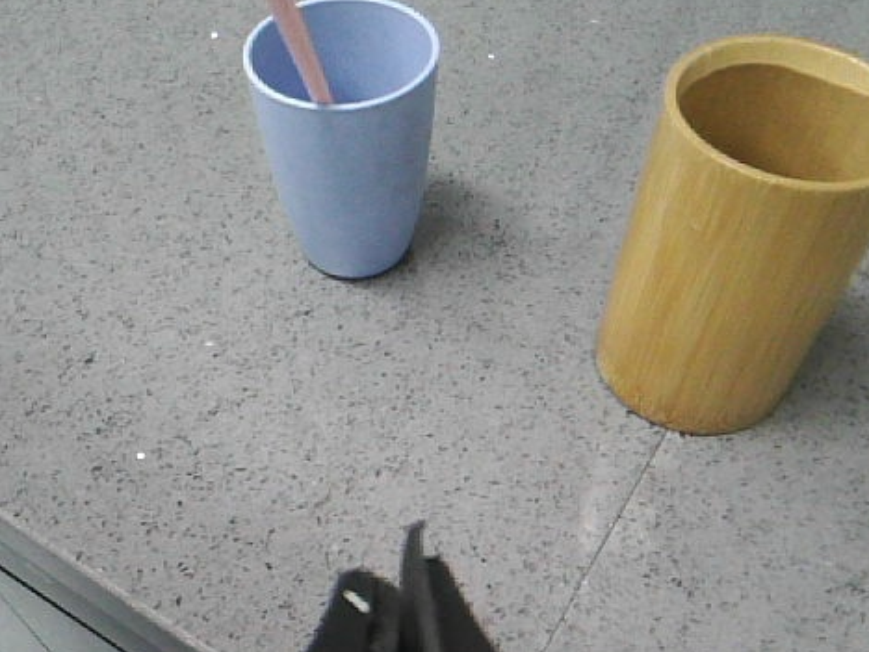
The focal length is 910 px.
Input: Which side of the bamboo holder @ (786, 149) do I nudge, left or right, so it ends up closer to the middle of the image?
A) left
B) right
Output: B)
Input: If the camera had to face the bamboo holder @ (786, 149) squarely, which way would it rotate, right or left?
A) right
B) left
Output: A)
